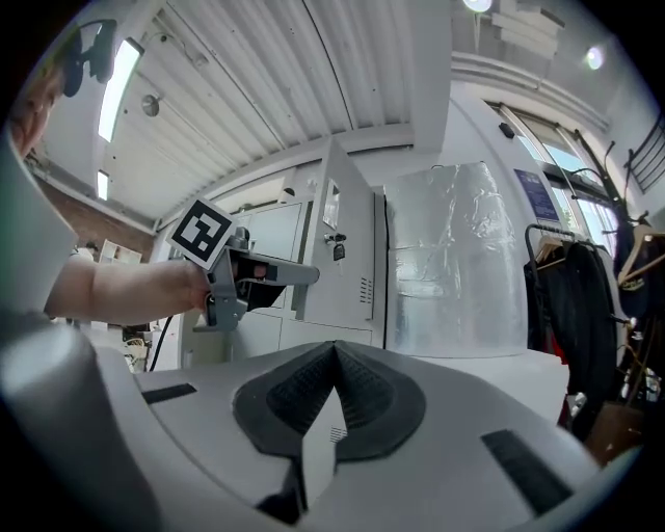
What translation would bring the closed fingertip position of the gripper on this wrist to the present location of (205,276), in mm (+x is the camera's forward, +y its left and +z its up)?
(53, 152, 37)

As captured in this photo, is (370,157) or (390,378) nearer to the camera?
(390,378)

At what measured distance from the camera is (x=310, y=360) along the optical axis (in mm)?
77

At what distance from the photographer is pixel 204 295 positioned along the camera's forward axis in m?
0.165

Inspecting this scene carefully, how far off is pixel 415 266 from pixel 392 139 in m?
1.193

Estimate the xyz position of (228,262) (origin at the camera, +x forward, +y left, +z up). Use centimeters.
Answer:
(15.1, 11.6, 0.2)

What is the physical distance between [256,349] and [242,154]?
1.961 m

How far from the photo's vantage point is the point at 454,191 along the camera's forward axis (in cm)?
45.4

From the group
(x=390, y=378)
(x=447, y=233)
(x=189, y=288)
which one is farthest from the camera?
(x=447, y=233)

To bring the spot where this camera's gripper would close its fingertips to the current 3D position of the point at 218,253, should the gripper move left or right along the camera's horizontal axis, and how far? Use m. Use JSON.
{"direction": "left", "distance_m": 0.115}

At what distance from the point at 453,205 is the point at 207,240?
64.9cm

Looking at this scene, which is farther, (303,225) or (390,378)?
(303,225)

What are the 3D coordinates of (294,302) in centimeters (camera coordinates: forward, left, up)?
(49.7, 13.3, -12.7)

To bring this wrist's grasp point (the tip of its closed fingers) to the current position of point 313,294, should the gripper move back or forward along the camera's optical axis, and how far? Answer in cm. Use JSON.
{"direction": "forward", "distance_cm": 12.9}

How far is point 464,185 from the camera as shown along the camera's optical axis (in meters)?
0.437

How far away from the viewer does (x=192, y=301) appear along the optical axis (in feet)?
0.531

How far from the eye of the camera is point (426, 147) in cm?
97.4

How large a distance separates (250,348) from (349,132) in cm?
168.8

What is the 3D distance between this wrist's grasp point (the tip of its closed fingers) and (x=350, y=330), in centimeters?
34.0

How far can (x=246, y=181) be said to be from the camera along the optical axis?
158.8 centimetres

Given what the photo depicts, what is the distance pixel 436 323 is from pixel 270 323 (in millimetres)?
527

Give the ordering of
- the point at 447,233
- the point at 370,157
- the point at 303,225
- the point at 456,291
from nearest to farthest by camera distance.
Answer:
the point at 456,291 < the point at 447,233 < the point at 303,225 < the point at 370,157

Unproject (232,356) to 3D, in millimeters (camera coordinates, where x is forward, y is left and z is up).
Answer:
(514, 415, -375)

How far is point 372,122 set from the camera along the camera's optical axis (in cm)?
106.6

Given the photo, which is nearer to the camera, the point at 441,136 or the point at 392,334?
the point at 392,334

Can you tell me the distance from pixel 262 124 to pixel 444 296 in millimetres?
1855

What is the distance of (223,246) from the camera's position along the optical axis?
0.481ft
